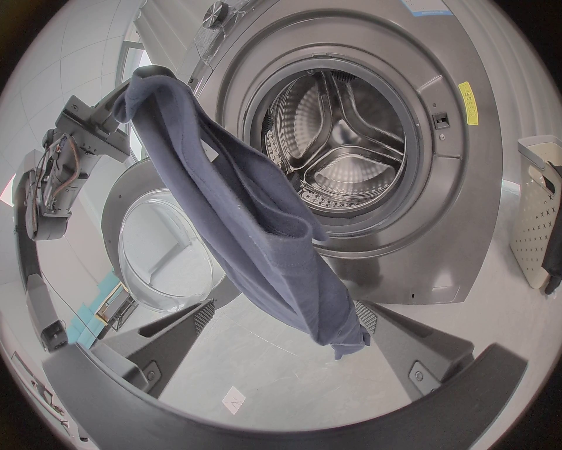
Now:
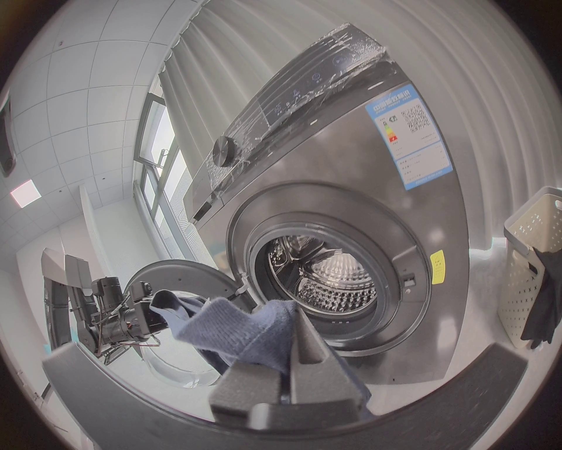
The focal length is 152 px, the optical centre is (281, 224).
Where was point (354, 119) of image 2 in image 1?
out of view
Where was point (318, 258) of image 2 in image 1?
[320, 164]
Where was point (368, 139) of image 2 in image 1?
out of view
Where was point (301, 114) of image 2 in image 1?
out of view
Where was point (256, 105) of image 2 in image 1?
out of view
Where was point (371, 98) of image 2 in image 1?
out of view
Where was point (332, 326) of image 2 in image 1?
[345, 220]
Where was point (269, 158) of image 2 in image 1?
[270, 0]
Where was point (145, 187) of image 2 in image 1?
[129, 141]
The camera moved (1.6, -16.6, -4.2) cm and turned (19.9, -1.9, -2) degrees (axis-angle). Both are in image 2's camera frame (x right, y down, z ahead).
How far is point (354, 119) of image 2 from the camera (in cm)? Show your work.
Same point in image 1: out of view, so can't triangulate
Depth by eye ≈ 14.9 cm
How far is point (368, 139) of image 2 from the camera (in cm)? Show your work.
Same point in image 1: out of view, so can't triangulate
Depth by eye ≈ 15.0 cm
